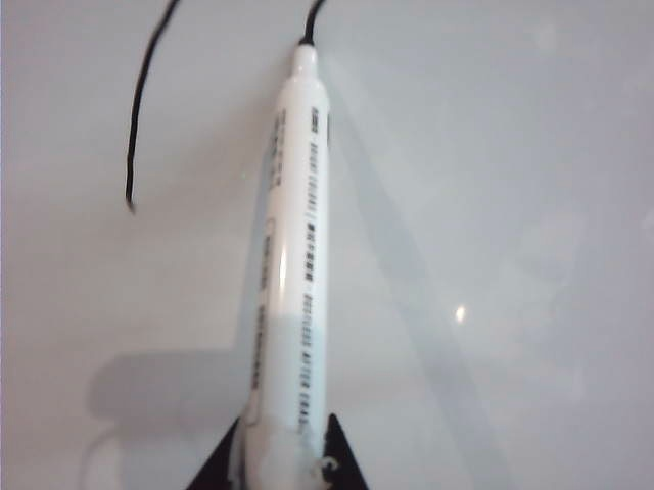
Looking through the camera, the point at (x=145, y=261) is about 0.198 m away.
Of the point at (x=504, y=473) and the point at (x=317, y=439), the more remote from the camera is the point at (x=504, y=473).
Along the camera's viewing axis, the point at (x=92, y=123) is 0.176 m out.
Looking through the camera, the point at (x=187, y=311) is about 0.199 m away.
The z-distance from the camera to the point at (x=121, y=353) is 0.214 m.
